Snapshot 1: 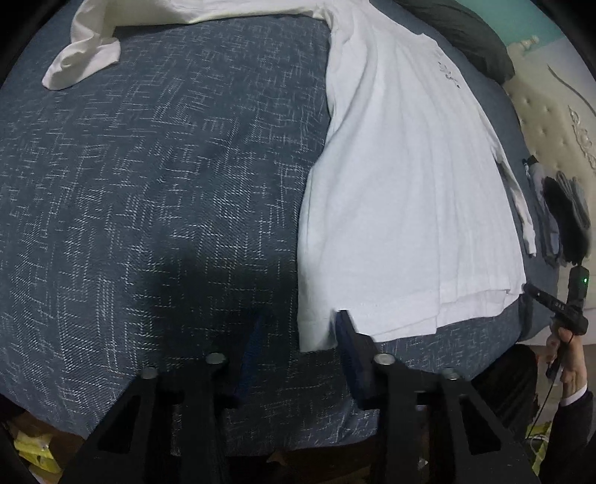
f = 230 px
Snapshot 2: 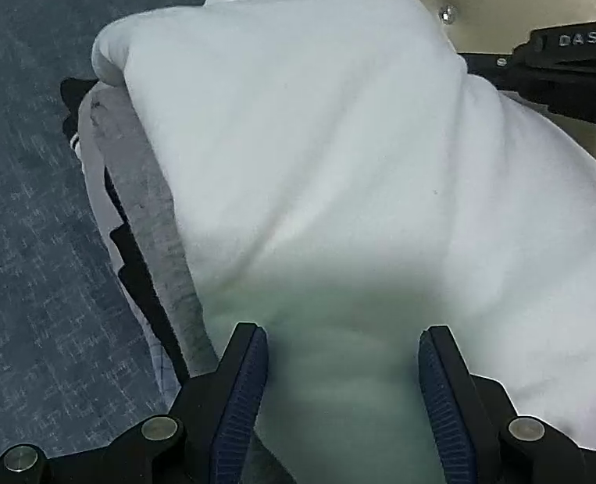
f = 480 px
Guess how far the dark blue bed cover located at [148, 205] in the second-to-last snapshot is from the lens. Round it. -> About 10 centimeters.
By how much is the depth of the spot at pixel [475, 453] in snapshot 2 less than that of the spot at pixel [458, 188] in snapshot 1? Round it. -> 14 centimeters.
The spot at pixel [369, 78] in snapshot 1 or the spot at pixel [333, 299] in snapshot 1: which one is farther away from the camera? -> The spot at pixel [369, 78] in snapshot 1.
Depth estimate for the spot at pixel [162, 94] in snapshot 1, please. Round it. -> About 11 centimeters.
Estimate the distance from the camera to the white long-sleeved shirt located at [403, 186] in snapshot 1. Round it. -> About 16 centimeters.
